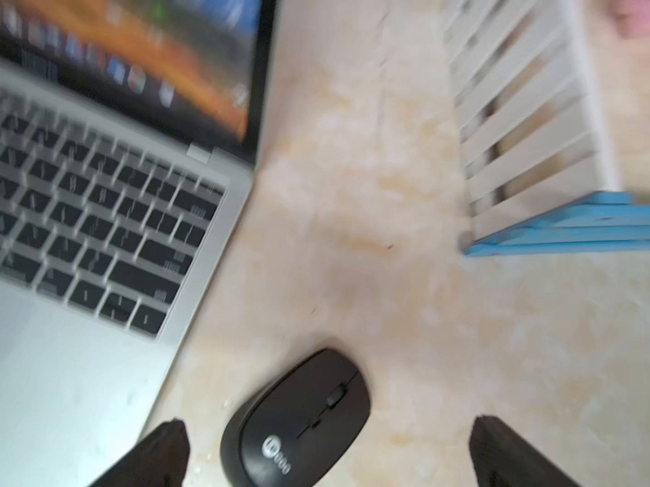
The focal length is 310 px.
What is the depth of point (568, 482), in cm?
7.2
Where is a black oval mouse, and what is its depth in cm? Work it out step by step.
Pixel: (297, 431)
Edge pixels: (259, 391), (333, 465)
Size in the image = √((333 - 259)² + (465 - 391)²) = 105 px
Actual size ≈ 6.0 cm
Distance = focal length × actual size / size in the image = 310 × 6.0 / 105 = 17.7 cm
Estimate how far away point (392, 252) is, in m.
0.234
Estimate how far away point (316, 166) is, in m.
0.233
